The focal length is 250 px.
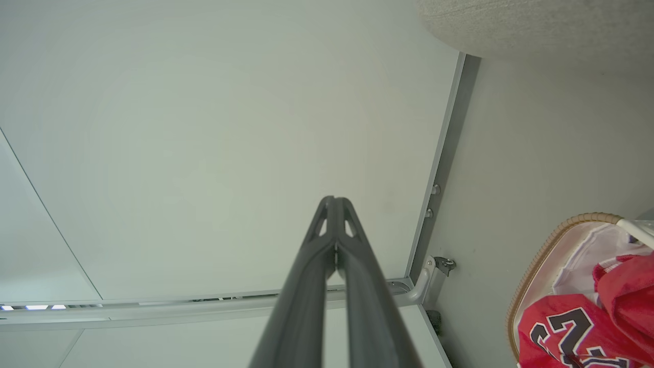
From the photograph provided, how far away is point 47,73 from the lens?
1.747ft

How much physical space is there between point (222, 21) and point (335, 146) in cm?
38.7

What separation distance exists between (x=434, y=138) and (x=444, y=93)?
0.400ft

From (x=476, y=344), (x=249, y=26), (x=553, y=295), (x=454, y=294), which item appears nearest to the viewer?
(x=553, y=295)

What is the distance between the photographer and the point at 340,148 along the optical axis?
69.7 cm

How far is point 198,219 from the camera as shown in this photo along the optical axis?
2.437 ft

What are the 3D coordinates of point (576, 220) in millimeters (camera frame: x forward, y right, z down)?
(290, 302, 46)

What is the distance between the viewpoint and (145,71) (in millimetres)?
559

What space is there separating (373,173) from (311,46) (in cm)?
37.4

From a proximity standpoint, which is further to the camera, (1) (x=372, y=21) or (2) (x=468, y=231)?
(2) (x=468, y=231)

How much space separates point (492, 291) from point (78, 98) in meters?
1.10

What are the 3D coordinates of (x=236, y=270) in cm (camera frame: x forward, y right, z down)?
(85.0, -30.3, 30.0)

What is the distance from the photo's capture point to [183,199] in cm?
70.8

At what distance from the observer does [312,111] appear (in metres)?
0.64

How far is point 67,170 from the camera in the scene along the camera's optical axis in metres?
0.63

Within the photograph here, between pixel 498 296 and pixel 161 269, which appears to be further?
pixel 161 269

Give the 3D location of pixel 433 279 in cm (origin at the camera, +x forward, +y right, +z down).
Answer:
(84.5, 36.4, 33.1)

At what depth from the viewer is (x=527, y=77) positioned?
0.50m

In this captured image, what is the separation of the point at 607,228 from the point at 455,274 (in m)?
0.53

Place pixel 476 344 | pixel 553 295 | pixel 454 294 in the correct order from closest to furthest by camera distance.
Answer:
pixel 553 295 < pixel 476 344 < pixel 454 294

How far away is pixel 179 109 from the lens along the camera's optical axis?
1.981 ft

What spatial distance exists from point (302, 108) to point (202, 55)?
9.96 inches
